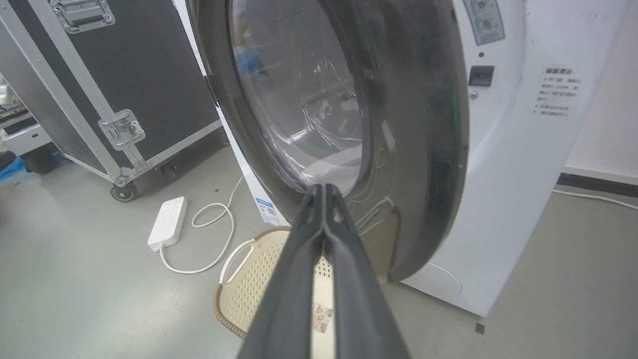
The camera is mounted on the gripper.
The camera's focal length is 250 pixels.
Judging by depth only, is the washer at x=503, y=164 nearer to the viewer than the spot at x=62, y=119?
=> Yes
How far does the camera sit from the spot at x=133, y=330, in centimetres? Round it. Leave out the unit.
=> 59
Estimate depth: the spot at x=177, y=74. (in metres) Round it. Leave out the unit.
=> 1.02
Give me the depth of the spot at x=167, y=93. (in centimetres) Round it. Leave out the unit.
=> 100
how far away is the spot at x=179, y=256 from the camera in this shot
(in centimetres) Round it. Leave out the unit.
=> 77
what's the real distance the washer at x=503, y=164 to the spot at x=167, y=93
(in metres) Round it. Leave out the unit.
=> 1.16
